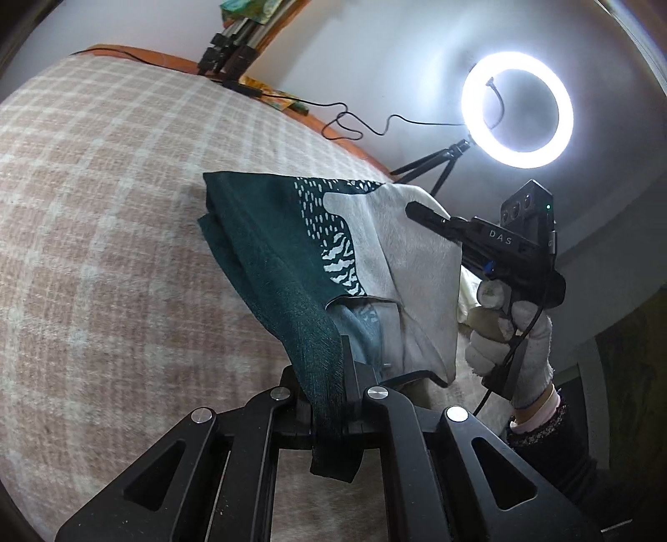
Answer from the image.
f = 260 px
farther item, the point at (x=372, y=149) vs the point at (x=187, y=283)	The point at (x=372, y=149).
the point at (x=306, y=407) observed depth	78 mm.
the point at (x=248, y=146) depth	239 mm.
real distance the point at (x=367, y=294) to the point at (x=372, y=149)	454 mm.
depth reading for the point at (x=324, y=133)	413 mm.
